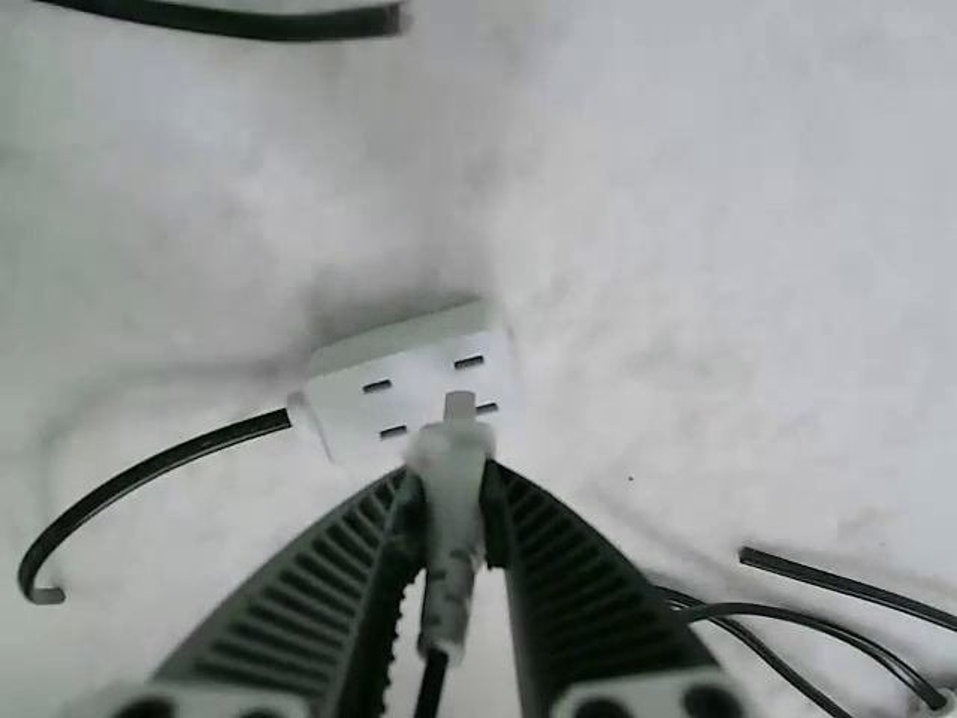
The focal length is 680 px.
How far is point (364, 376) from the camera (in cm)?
16.1
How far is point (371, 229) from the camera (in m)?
0.152
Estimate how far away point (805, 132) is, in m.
0.136
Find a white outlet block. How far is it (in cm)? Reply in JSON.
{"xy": [413, 355], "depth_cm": 15.8}
